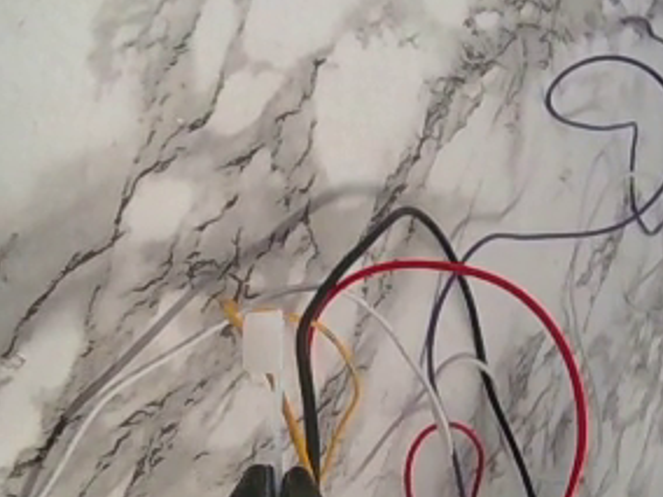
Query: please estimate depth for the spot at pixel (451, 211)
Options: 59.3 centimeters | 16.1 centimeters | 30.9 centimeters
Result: 30.9 centimeters
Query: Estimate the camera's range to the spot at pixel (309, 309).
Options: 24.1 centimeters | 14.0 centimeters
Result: 24.1 centimeters
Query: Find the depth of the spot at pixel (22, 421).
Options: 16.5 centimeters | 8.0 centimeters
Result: 16.5 centimeters
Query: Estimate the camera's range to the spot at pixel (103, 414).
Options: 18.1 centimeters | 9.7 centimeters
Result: 18.1 centimeters
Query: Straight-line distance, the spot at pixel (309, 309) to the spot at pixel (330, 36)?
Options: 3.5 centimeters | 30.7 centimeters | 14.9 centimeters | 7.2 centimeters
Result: 7.2 centimeters
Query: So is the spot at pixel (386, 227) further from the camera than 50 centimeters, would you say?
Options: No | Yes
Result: No
